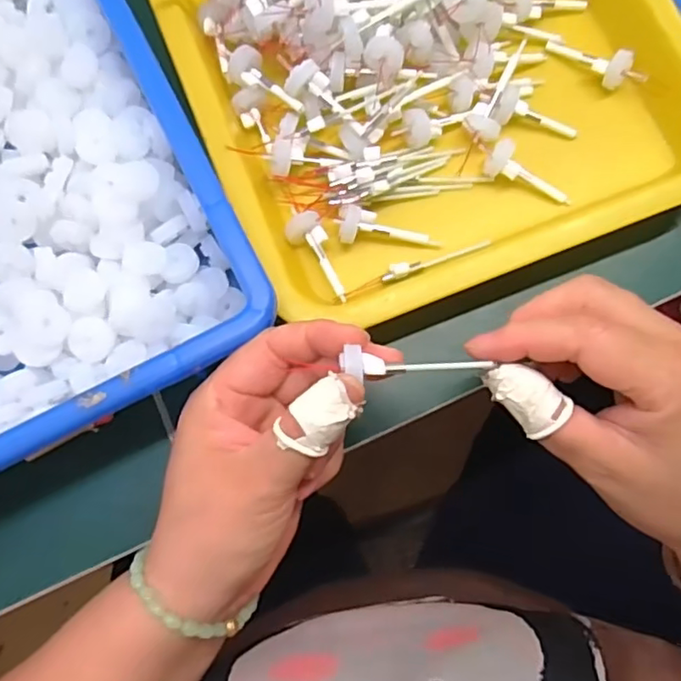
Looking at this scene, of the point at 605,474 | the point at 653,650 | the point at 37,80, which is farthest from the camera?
the point at 37,80

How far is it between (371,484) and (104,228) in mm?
772

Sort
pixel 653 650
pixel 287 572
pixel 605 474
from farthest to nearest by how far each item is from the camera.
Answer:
pixel 287 572
pixel 653 650
pixel 605 474

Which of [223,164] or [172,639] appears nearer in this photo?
[172,639]

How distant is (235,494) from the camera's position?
23.4 cm

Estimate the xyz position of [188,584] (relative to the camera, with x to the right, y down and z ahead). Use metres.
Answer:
(-0.061, 0.099, 0.241)

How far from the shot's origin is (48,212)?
0.30 m

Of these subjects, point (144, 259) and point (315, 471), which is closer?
point (315, 471)

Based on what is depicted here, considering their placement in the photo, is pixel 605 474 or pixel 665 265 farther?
pixel 665 265

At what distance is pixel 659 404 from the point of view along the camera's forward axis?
21.6cm

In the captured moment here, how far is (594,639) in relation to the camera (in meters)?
0.28

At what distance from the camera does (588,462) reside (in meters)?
0.23

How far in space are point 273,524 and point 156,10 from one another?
281 millimetres

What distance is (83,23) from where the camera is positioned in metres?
0.32

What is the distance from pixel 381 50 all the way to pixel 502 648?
0.995 feet

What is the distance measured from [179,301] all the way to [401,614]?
0.21 meters

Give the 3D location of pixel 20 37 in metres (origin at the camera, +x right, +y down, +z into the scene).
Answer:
(-0.167, -0.158, 0.313)

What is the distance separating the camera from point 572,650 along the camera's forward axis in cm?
27.8

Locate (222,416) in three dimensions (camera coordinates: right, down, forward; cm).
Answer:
(-4.9, 3.2, 25.0)

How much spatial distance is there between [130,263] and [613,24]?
0.31 m

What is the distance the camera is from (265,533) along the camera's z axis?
0.24 metres

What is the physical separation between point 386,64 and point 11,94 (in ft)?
0.64

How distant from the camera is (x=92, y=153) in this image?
0.30 m
